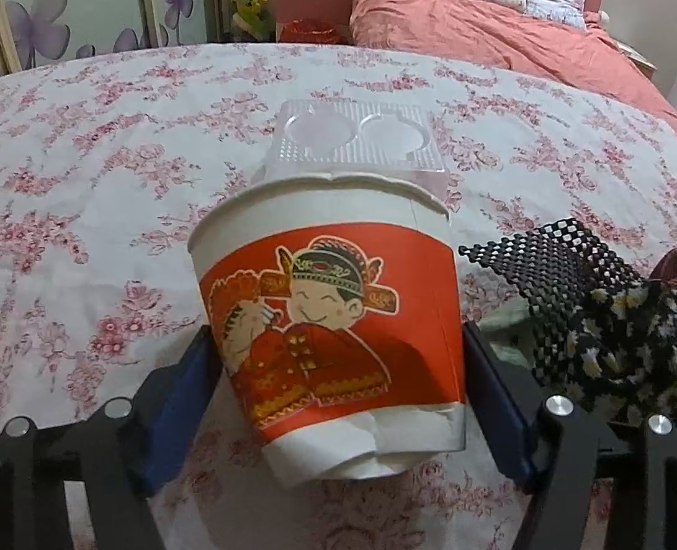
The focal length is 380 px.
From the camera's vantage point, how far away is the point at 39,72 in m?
0.293

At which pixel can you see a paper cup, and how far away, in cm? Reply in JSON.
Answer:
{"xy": [331, 316], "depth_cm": 9.1}

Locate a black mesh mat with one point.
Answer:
(540, 254)

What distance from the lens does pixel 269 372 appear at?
0.298 ft

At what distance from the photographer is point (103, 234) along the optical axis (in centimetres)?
16.5

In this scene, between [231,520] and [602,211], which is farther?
[602,211]

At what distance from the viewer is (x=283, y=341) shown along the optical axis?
9.1cm

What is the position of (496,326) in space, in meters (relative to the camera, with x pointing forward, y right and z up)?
(0.131, 0.058, -0.020)

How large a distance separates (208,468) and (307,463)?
0.051 meters

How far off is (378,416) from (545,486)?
43mm

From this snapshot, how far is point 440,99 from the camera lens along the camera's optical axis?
26.1 centimetres

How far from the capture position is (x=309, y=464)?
82 mm

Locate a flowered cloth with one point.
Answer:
[664,347]

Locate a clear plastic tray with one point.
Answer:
[355,136]

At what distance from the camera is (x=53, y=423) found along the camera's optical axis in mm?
109

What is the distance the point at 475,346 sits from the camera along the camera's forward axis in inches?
3.90

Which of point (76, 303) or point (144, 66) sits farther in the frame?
point (144, 66)

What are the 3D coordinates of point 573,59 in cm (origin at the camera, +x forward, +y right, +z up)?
(115.3, 96.9, 85.2)

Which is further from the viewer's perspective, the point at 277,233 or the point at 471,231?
the point at 471,231

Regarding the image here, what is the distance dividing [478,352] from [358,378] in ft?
0.110

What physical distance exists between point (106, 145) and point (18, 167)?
7.8 cm
